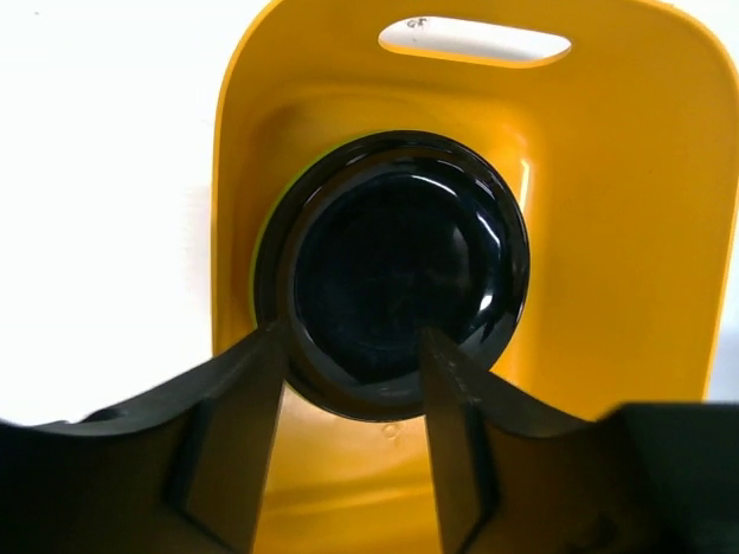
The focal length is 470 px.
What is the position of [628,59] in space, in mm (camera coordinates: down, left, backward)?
(-90, -107, -190)

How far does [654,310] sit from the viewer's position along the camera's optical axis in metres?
0.227

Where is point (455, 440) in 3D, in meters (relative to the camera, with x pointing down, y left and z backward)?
(0.030, -0.016, -0.085)

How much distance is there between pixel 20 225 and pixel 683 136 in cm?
29.9

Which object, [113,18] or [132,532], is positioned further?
[113,18]

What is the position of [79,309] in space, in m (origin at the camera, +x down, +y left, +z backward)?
(0.016, 0.141, -0.224)

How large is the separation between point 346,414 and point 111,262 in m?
0.139

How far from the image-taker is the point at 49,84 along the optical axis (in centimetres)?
20.3

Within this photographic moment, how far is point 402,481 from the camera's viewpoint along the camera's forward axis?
30.5 centimetres

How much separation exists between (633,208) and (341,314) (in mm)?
155

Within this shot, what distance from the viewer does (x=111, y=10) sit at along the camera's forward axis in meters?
0.205

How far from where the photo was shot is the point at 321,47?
0.178 meters

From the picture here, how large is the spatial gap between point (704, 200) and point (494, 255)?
9.6 cm

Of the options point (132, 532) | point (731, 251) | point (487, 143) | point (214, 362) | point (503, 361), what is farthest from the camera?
point (503, 361)

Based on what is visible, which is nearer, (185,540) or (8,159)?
(185,540)

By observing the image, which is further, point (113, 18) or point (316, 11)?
point (113, 18)

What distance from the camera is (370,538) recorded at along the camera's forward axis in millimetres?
298

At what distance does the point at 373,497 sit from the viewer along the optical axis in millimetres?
301

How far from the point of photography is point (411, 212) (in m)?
0.235

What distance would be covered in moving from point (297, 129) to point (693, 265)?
197mm

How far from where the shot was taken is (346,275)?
0.231 metres

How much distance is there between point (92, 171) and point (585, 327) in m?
0.271

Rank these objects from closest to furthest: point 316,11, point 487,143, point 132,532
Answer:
1. point 132,532
2. point 316,11
3. point 487,143
